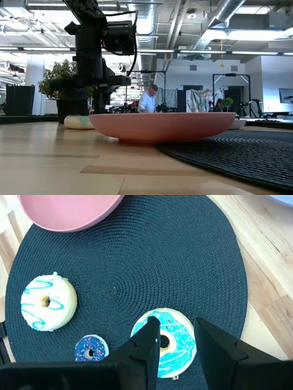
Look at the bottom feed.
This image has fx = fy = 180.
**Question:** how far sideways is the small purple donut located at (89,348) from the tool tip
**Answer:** Left 0.108 m

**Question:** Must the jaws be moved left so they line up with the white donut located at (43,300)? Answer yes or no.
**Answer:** Yes

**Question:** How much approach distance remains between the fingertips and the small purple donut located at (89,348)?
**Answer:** About 0.105 m

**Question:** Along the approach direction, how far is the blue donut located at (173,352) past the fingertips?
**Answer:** About 0.074 m

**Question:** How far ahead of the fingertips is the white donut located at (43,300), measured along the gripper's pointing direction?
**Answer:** About 0.139 m

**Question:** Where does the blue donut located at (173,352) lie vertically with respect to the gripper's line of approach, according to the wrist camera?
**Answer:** Down 0.081 m

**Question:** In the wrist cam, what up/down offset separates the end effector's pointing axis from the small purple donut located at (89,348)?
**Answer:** Down 0.101 m

